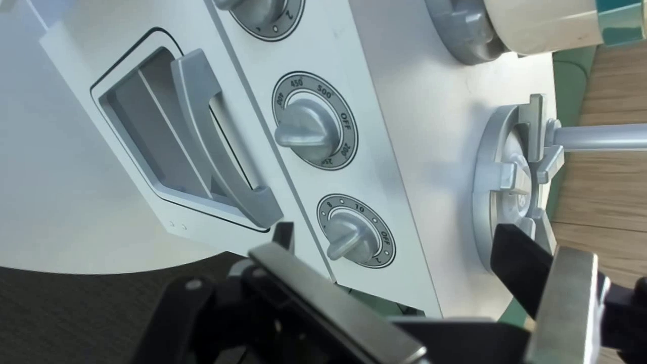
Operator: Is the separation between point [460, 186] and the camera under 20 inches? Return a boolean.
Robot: true
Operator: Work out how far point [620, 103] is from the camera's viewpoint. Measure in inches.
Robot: 96.5
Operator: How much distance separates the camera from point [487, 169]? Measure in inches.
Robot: 9.3
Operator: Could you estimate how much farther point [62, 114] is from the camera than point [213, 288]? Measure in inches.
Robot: 12.6
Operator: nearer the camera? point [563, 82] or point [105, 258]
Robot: point [105, 258]
